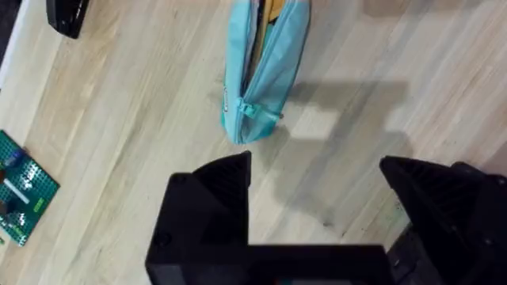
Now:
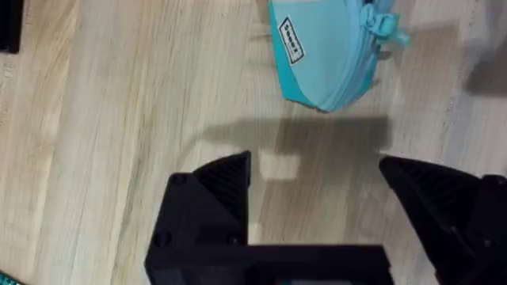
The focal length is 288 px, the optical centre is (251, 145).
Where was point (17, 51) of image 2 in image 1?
[76, 38]
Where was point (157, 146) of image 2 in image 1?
[146, 125]
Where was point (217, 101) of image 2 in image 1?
[186, 111]
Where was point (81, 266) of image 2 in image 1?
[87, 179]
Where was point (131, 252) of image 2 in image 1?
[116, 181]
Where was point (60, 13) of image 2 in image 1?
[108, 22]
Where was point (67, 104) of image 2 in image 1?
[100, 82]
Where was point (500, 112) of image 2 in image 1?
[338, 173]
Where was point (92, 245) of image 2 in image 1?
[96, 170]
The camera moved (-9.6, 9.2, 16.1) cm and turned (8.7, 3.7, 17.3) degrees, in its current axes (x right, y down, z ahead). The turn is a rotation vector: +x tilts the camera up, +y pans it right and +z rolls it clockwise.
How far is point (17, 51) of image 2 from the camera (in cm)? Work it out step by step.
In image 1: (76, 38)
Lens distortion: small
With the camera's turn undone = (76, 38) rotated by (-8.7, -3.7, -17.3) degrees = (37, 141)
Shift in y = 141 − 51 = 90 px
Pixels from centre = 141 − 145 = -4 px
Depth = (focal length × move down − pixels from centre × move ahead) / shift = (288 × 9.2 − (-4) × 16.1) / 90 = (2649.6 − (-64.4)) / 90 = 2714 / 90 = 30.2 cm
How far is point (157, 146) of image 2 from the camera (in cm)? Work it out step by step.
In image 1: (146, 125)
Lens distortion: small
With the camera's turn undone = (146, 125) rotated by (-8.7, -3.7, -17.3) degrees = (129, 204)
Shift in y = 204 − 146 = 58 px
Pixels from centre = 204 − 145 = 59 px
Depth = (focal length × move down − pixels from centre × move ahead) / shift = (288 × 9.2 − 59 × 16.1) / 58 = (2649.6 − 949.9) / 58 = 1699.7 / 58 = 29.3 cm
